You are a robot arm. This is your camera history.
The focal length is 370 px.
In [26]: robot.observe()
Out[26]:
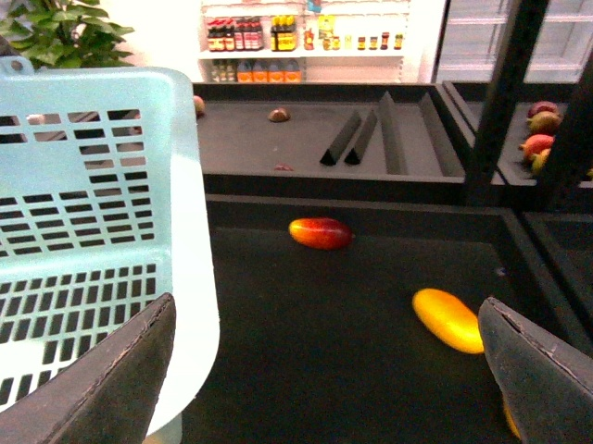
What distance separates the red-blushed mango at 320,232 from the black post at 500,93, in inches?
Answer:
~16.0 in
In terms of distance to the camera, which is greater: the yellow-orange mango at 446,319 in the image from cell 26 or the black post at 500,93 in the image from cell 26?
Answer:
the black post
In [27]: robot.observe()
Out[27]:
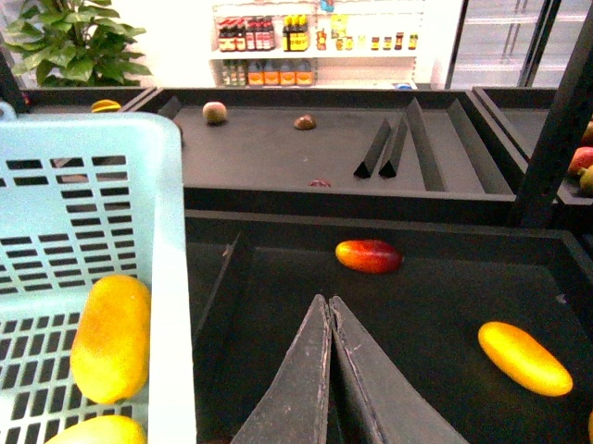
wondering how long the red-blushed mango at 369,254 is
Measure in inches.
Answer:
~4.9 in
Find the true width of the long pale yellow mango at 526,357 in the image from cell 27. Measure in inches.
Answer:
~2.5 in
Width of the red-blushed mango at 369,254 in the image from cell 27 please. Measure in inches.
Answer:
~2.5 in
